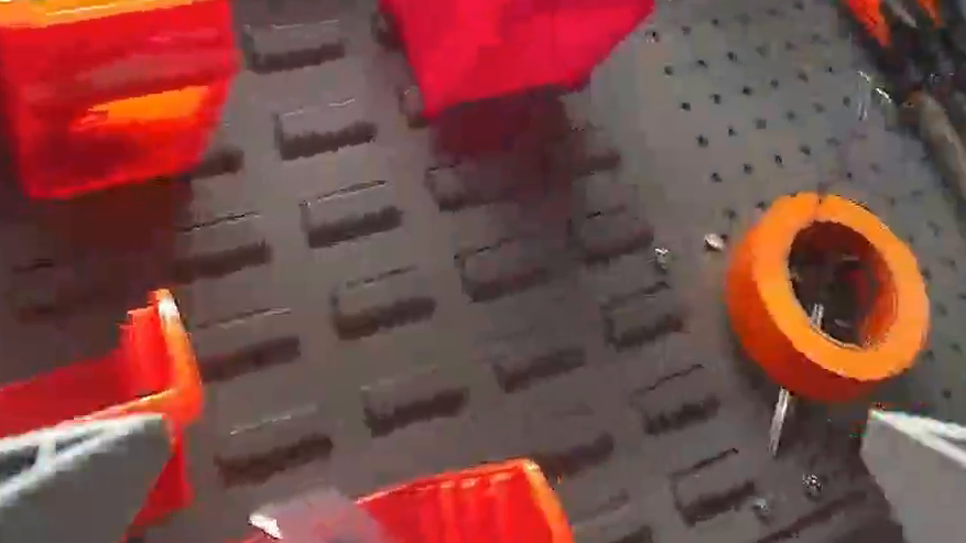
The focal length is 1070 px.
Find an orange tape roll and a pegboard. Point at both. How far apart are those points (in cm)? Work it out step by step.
Orange tape roll: at (823, 369), depth: about 57.7 cm
Pegboard: at (479, 285), depth: about 57.8 cm
Difference across the image: about 19.2 cm
Depth difference = 57.8 - 57.7 = 0.1 cm
Distance = sqrt(difference across the image^2 + depth difference^2) = sqrt(19.2^2 + 0.1^2) = 19.2 cm
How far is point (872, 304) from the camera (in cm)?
63.2
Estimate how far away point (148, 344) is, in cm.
37.4
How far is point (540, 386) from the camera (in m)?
0.57
